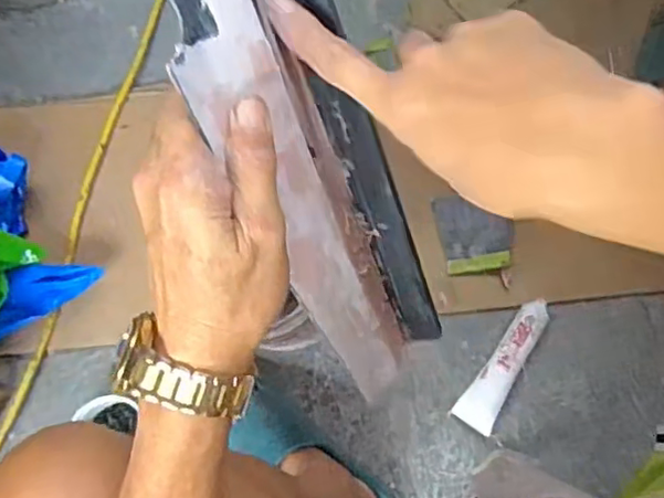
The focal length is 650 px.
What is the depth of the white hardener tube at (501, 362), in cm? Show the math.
Opposite edges: (546, 303), (468, 427)
Real size ≈ 17.5 cm
Size in pixels = √((546 - 468)² + (427 - 303)²) = 146 px
Depth = focal length · real size / size in pixels = 650 · 17.5 / 146 = 77.9 cm
